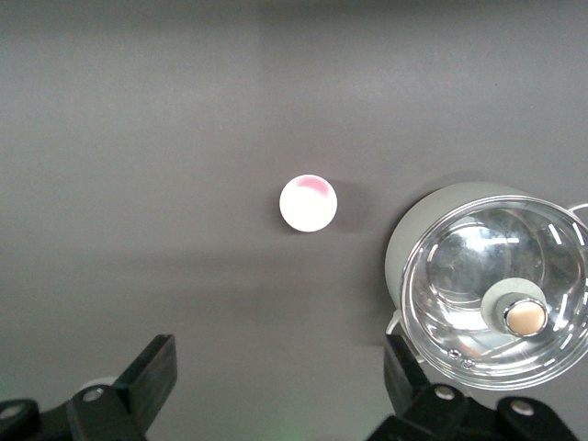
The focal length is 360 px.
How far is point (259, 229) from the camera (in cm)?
57.3
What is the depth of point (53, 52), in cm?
54.1
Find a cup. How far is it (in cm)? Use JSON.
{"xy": [307, 203], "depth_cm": 50.6}
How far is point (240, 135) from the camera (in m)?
0.545
